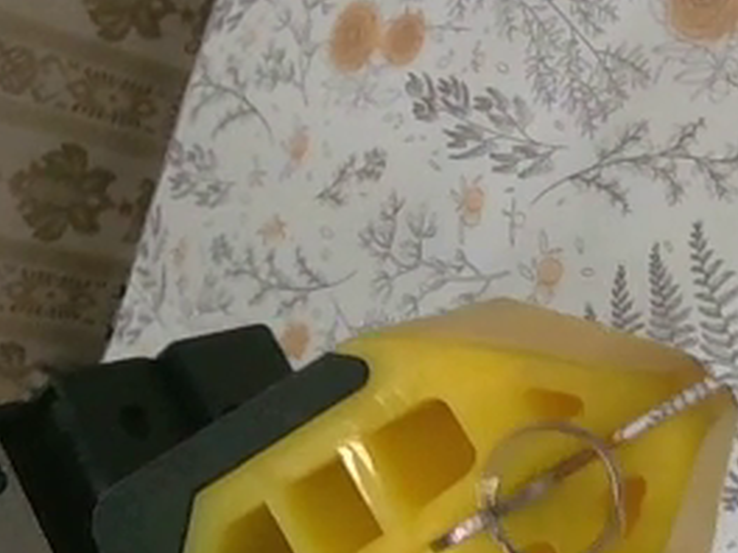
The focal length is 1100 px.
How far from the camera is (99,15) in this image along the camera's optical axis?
0.729 metres

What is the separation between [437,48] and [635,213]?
5.98 inches

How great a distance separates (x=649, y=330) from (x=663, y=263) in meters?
0.026

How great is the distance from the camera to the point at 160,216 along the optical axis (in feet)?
2.273

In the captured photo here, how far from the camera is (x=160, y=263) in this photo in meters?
0.684

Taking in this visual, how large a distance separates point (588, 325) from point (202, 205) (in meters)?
0.545

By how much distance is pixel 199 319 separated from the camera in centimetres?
64.3

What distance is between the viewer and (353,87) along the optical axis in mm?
569

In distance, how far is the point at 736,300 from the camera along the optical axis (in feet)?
1.266

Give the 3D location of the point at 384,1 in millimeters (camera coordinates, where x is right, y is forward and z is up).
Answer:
(8, 562, 143)

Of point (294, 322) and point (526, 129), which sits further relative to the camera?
point (294, 322)

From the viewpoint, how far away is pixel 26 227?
2.448ft

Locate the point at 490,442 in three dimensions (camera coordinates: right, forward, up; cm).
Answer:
(1.4, 12.1, -1.8)

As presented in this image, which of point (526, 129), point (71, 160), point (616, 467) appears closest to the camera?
point (616, 467)

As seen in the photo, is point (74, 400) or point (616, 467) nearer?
point (616, 467)

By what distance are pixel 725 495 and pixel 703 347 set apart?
53 mm

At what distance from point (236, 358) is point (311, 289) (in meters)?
0.382

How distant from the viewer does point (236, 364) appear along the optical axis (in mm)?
187

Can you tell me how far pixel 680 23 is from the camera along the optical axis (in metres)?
0.421

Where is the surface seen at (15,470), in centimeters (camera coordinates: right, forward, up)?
(-5.0, 16.4, -2.8)

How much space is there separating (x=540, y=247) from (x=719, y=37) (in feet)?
0.373

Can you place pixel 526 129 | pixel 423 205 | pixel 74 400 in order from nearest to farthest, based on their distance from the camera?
pixel 74 400, pixel 526 129, pixel 423 205
